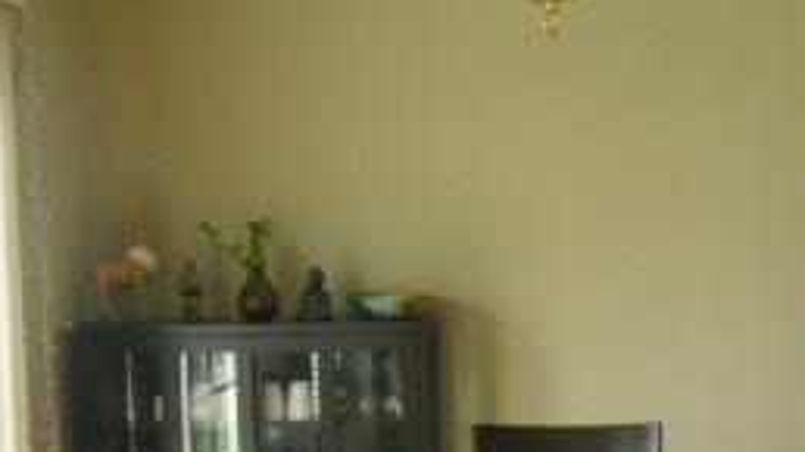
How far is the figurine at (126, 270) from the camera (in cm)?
456.1
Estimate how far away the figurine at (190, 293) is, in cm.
455.1
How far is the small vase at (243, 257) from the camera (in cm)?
451.4
